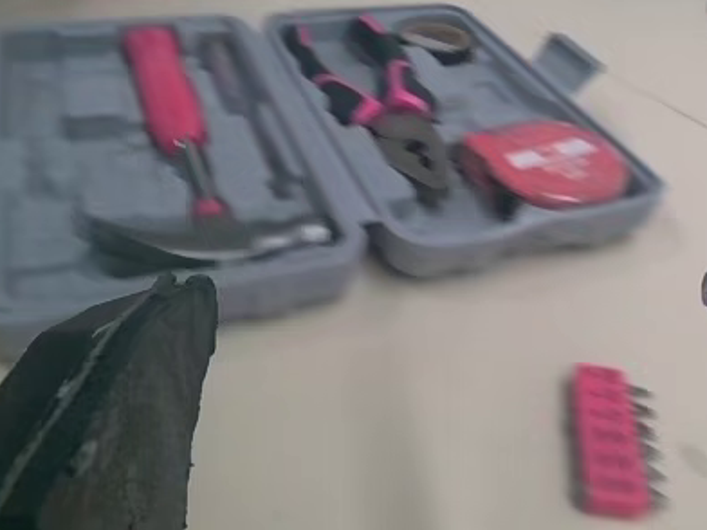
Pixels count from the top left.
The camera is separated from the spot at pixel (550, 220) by 25.6 centimetres.
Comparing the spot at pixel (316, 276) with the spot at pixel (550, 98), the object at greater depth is the spot at pixel (550, 98).
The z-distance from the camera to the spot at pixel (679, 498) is 19.6 centimetres.
